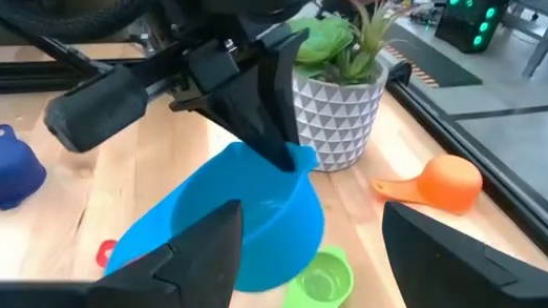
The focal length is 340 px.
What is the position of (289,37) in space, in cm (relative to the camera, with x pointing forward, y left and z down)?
(18.8, -0.8, -6.4)

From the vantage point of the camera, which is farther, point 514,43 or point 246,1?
point 514,43

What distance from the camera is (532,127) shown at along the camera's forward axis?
2164mm

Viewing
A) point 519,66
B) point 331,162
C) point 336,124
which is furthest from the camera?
point 519,66

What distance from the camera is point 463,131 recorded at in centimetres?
208.2

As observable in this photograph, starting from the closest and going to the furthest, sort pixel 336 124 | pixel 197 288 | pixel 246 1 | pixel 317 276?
pixel 197 288
pixel 246 1
pixel 317 276
pixel 336 124

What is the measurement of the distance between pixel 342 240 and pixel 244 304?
124 mm

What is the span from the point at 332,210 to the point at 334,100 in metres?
0.125

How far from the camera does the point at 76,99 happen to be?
12.4 cm

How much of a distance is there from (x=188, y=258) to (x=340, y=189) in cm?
36.7

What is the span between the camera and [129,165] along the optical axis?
0.432 m

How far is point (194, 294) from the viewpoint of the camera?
0.065 metres

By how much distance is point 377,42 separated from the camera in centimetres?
38.5

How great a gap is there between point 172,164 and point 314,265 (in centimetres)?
22.5

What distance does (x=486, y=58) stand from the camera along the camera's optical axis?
3.015m

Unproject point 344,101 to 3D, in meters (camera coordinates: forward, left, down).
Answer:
(0.373, -0.078, -0.057)

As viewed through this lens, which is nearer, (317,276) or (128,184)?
(317,276)

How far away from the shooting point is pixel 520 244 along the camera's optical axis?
367 millimetres

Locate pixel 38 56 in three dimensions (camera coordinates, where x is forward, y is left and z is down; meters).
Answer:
(0.614, 0.416, -0.172)

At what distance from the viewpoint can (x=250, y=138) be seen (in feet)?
0.628

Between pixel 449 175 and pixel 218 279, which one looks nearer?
pixel 218 279

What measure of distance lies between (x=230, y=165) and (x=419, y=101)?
17.67 inches

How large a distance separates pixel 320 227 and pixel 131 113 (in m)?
0.115
